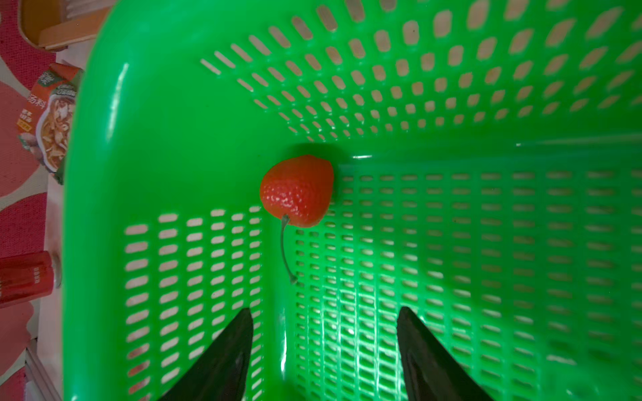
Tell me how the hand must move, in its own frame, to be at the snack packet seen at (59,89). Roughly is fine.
The move is 32 cm left, 7 cm up and 24 cm forward.
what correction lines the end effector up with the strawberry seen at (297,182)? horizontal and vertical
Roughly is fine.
1 cm left and 4 cm up to line up with the strawberry seen at (297,182).
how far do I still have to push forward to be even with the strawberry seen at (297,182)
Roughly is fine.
The strawberry seen at (297,182): 4 cm.
